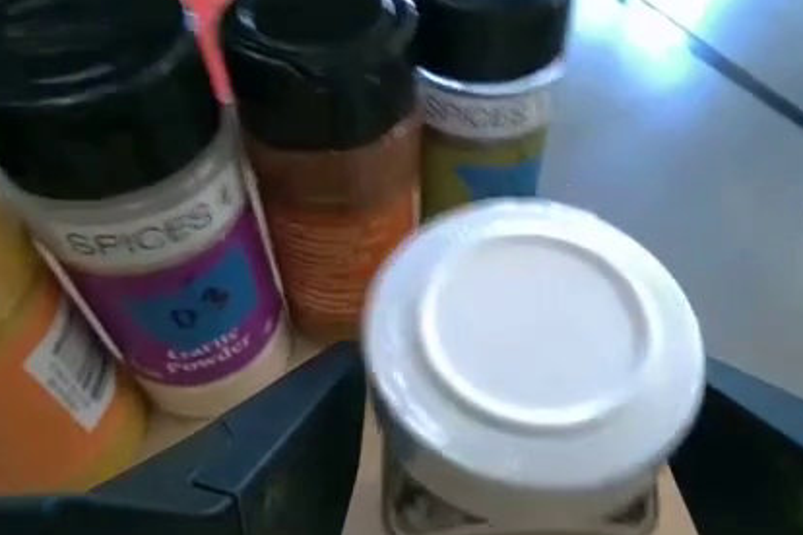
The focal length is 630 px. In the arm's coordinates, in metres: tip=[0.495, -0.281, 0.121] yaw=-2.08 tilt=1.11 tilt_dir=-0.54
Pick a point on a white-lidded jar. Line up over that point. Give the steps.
White-lidded jar: at (530, 382)
Where the gripper would land: (514, 366)
Error right in the picture: about -0.003 m
Error up in the picture: about -0.020 m
Picture right, in the arm's axes = (cos(yaw), sin(yaw)) = (cos(-2.08), sin(-2.08)) = (-0.487, -0.873)
Picture up, in the arm's axes = (-sin(yaw), cos(yaw)) = (0.873, -0.487)
Move = error right * picture right + error up * picture up = -0.003 * (-0.487, -0.873) + (-0.020) * (0.873, -0.487) = (-0.016, 0.012) m
New position = tip + move = (0.495, -0.281) + (-0.016, 0.012) = (0.479, -0.269) m
Distance to move = sqrt((-0.016)^2 + 0.012^2) = 0.02000 m
Lined up already (within 0.02 m)? 0.02000 >= 0.02, so no
